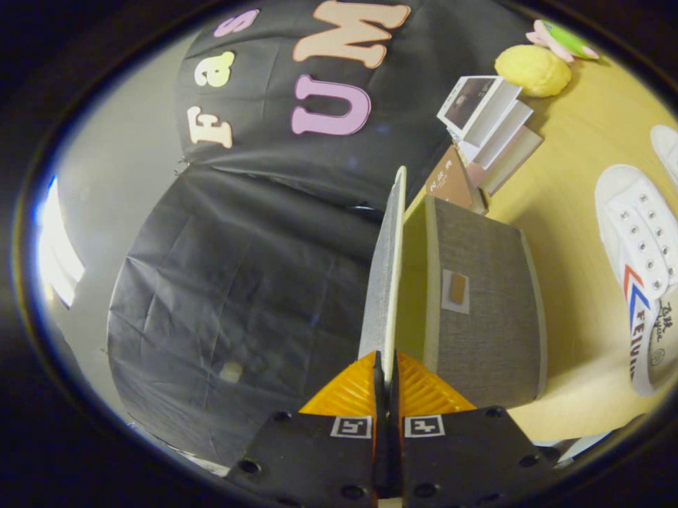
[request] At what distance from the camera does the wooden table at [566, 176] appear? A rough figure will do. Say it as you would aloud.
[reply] nineteen centimetres
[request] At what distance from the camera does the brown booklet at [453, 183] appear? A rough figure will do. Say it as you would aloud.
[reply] forty-six centimetres
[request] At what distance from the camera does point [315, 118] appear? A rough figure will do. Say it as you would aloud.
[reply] seventy-seven centimetres
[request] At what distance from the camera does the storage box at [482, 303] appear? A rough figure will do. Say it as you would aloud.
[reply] eighteen centimetres
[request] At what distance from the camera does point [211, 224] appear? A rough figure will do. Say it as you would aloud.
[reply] one hundred one centimetres
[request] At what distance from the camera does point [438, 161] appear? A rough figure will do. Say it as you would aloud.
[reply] seventy-nine centimetres
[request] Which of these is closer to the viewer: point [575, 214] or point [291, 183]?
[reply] point [575, 214]
